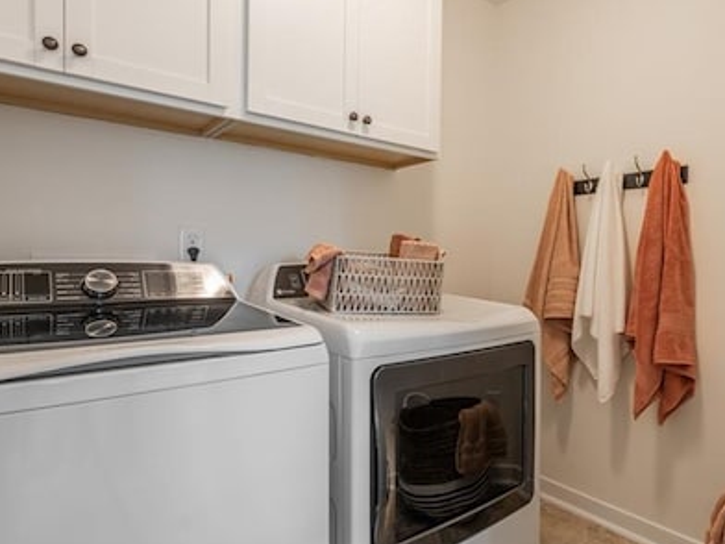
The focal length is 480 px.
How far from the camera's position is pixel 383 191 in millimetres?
2120

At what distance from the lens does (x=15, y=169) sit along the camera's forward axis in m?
1.47

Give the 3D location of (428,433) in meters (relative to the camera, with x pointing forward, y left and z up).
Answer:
(1.26, -0.18, -0.43)

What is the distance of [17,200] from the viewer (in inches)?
57.8

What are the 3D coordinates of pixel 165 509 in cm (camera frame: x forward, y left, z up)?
(93, 35, -43)

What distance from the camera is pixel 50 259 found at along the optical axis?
1433mm

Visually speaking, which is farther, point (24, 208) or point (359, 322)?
point (24, 208)

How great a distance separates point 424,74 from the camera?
178 cm

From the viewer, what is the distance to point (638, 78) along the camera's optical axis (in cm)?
184

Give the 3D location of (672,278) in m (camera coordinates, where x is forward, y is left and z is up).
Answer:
(1.64, -1.16, -0.02)

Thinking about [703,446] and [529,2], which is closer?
[703,446]

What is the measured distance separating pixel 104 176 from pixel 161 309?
494 mm

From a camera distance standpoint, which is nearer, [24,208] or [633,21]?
[24,208]

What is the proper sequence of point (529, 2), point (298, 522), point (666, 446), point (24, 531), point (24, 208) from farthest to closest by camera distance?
point (529, 2) → point (666, 446) → point (24, 208) → point (298, 522) → point (24, 531)

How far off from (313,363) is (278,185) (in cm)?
95

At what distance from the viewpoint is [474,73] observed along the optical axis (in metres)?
2.43

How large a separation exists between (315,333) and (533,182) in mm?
1629

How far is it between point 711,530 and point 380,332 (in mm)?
1052

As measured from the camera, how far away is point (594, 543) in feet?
6.16

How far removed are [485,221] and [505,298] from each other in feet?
1.40

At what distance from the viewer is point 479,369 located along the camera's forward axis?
130cm

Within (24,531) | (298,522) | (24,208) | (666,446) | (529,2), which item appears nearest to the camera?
(24,531)

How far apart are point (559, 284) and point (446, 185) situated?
738 mm
